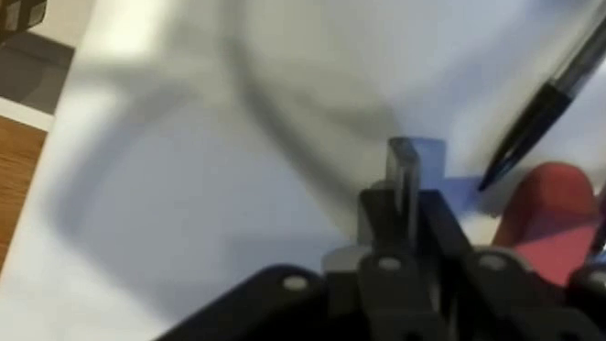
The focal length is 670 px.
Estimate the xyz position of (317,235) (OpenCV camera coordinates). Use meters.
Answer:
(0.004, 0.018, 0.184)

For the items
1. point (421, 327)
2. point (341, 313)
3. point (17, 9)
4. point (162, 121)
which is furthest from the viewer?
point (17, 9)

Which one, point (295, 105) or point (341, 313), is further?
point (295, 105)

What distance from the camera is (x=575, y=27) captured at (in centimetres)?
17.0

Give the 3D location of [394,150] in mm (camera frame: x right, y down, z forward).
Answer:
(23, -5, 170)

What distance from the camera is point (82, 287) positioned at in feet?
0.59

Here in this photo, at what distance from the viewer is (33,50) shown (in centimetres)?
53.6

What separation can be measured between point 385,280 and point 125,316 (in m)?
0.09

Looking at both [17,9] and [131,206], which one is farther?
[17,9]

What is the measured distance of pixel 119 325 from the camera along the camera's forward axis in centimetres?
18.7

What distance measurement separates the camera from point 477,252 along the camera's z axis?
0.13 meters

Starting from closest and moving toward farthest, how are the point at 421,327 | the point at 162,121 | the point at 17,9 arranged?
the point at 421,327 → the point at 162,121 → the point at 17,9

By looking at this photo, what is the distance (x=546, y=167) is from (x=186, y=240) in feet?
0.32

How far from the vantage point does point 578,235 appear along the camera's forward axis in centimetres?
17.4

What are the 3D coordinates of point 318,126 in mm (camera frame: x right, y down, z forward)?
(4, -11, 172)

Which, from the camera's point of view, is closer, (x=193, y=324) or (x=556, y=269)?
(x=193, y=324)

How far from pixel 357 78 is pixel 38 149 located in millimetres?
870

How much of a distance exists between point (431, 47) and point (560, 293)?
69mm

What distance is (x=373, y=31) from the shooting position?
0.17 metres

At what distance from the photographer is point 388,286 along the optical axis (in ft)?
0.40

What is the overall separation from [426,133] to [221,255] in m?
0.06

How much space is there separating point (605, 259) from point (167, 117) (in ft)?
0.40

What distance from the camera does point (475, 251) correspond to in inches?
5.24
